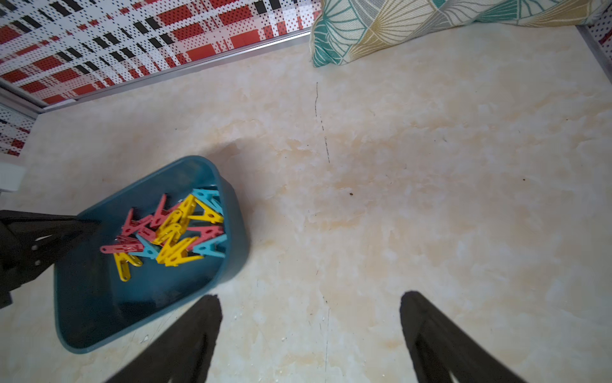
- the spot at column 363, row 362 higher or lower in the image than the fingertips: Lower
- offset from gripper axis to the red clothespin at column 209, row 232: 14.2 centimetres left and 10.1 centimetres down
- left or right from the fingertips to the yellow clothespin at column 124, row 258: Left
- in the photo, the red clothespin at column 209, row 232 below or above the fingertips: Above
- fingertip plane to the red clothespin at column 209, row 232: 18.5 centimetres
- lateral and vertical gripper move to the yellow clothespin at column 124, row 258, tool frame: 28.7 centimetres left and 15.2 centimetres down
